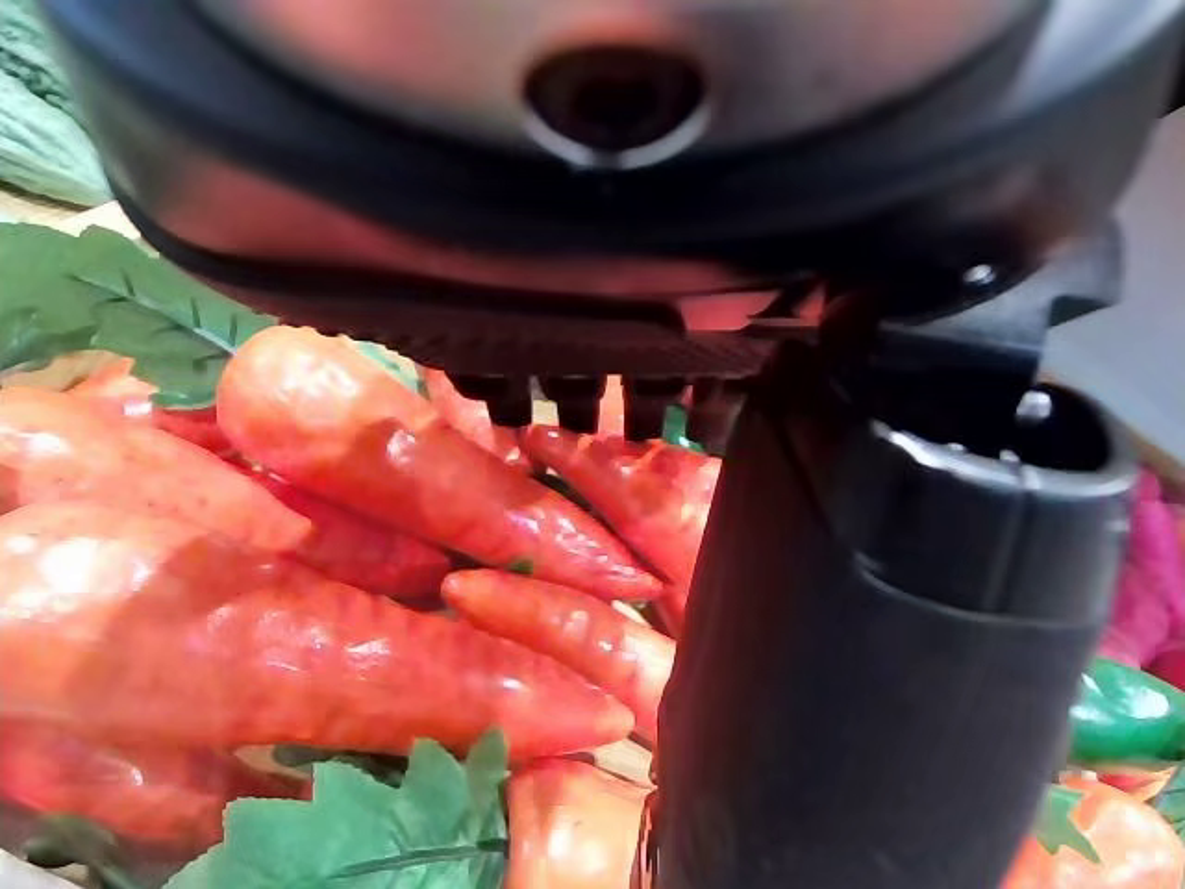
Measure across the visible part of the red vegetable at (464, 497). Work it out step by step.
Physical size ≈ 12.2 cm
Endpoints: (231, 360), (638, 599)
Apparent size = sqrt((638 - 231)^2 + (599 - 360)^2) = 472 px
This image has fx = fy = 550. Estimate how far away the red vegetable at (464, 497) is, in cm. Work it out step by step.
Distance = focal length * physical size / apparent size = 550 * 12.2 / 472 = 14.2 cm
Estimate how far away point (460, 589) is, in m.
0.140
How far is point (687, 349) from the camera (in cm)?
6.7
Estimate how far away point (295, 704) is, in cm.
11.3
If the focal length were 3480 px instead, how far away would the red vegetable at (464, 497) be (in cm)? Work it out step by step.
Distance = focal length * physical size / apparent size = 3480 * 12.2 / 472 = 89.9 cm
